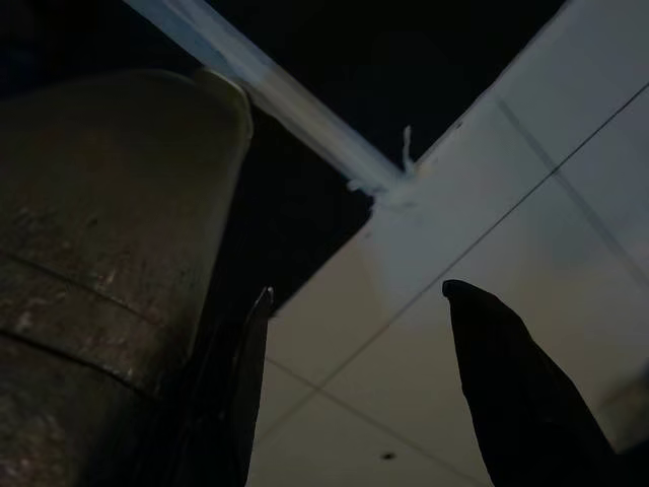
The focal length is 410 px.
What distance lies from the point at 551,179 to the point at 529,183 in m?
0.040

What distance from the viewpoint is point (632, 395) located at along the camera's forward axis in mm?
840

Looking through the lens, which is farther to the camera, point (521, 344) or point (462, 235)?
point (462, 235)

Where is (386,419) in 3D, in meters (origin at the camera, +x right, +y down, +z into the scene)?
(0.119, 0.346, 0.784)

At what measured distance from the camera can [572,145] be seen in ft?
2.186

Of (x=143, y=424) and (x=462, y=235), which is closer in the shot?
(x=143, y=424)

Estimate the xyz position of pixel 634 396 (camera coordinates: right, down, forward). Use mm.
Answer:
(633, 323, 841)

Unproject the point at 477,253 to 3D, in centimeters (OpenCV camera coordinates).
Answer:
(25.4, 2.5, 68.5)

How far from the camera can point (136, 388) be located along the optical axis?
71mm

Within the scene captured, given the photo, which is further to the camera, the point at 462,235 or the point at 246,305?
the point at 462,235

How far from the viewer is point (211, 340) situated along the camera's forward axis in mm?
78

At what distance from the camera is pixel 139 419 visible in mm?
70

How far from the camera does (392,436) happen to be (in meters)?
0.799

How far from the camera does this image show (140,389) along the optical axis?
72 mm

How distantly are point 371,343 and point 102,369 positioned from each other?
67.4 centimetres

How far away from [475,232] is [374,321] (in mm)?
221

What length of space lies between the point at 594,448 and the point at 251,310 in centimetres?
6.3

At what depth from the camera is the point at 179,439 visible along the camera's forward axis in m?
0.062

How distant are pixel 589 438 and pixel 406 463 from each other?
34.40 inches

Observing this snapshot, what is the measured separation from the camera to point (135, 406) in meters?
0.070
